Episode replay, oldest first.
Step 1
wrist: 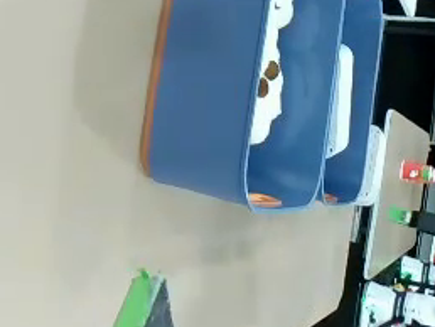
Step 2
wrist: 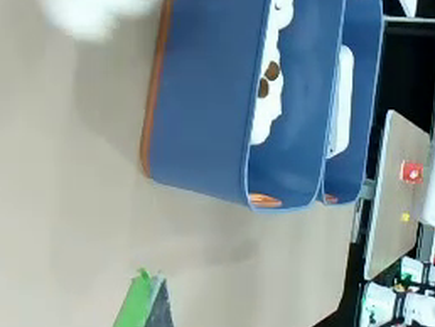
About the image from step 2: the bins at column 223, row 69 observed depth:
17.7 inches.
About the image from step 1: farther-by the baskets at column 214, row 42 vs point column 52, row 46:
3.0 inches.
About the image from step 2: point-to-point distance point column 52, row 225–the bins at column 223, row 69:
6.6 inches.
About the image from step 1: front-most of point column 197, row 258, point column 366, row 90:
Point column 197, row 258.
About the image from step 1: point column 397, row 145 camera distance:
80.4 inches.
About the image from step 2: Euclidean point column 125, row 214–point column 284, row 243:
15.4 inches.
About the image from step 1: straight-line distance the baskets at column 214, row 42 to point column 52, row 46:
5.1 inches.
